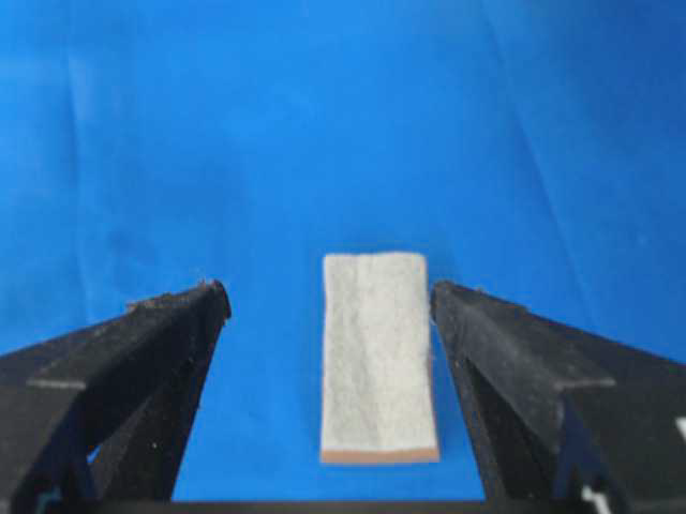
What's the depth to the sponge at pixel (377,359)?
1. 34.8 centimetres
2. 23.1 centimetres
1
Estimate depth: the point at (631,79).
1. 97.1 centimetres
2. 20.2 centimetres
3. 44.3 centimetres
3
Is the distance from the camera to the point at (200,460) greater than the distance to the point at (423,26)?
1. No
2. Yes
1
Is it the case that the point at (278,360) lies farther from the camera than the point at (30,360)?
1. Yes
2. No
1
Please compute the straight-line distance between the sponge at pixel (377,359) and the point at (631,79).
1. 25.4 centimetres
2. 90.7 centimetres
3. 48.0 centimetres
1
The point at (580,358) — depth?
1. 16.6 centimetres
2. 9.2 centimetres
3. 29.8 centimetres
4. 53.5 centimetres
2
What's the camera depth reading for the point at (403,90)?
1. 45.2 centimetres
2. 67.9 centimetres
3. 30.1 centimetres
1
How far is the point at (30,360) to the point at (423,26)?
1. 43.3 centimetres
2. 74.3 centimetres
1
